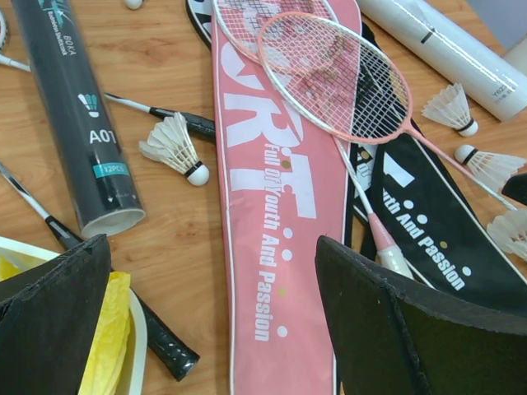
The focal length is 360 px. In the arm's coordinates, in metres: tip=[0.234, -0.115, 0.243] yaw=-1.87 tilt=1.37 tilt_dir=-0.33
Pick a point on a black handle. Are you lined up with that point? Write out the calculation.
Black handle: pixel (171, 350)
Spot straight below the gripper: (175, 325)
Error right in the image ≈ -0.004 m
Error up in the image ≈ -0.025 m
Image right, in the arm's axes = (cos(yaw), sin(yaw)) = (cos(-1.87), sin(-1.87)) = (-0.295, -0.956)
Image up, in the arm's axes = (-sin(yaw), cos(yaw)) = (0.956, -0.295)
Move = error right * image right + error up * image up = -0.004 * (-0.295, -0.956) + (-0.025) * (0.956, -0.295) = (-0.023, 0.011) m
Target = tip + move = (0.234, -0.115) + (-0.023, 0.011) = (0.211, -0.104) m
Distance to move = sqrt((-0.023)^2 + 0.011^2) = 0.025 m
Lined up (within 0.02 m)? 0.025 >= 0.02, so no
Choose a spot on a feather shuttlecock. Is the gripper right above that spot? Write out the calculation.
Feather shuttlecock: pixel (169, 148)
Spot straight below the gripper: (175, 325)
Error right in the image ≈ -0.020 m
Error up in the image ≈ 0.181 m
Image right, in the arm's axes = (cos(yaw), sin(yaw)) = (cos(-1.87), sin(-1.87)) = (-0.295, -0.956)
Image up, in the arm's axes = (-sin(yaw), cos(yaw)) = (0.956, -0.295)
Move = error right * image right + error up * image up = -0.020 * (-0.295, -0.956) + 0.181 * (0.956, -0.295) = (0.179, -0.034) m
Target = tip + move = (0.234, -0.115) + (0.179, -0.034) = (0.413, -0.149) m
Distance to move = sqrt(0.179^2 + (-0.034)^2) = 0.182 m
Lined up (within 0.02 m)? 0.182 >= 0.02, so no
